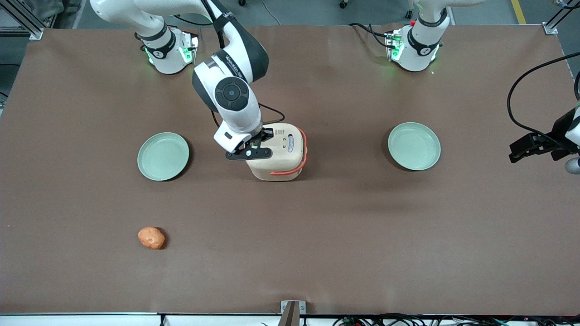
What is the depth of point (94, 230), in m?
1.068
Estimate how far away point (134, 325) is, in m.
0.960
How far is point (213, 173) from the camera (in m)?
1.139
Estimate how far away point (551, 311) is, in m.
0.941
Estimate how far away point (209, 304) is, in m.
0.974
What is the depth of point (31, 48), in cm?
134.4
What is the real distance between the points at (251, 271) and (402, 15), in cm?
236.7
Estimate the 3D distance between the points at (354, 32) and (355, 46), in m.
0.081
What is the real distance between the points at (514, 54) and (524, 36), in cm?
11.2
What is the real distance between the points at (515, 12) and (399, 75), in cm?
200.8
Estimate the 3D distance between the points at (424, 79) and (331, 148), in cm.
50.8
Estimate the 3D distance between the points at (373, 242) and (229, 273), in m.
0.500
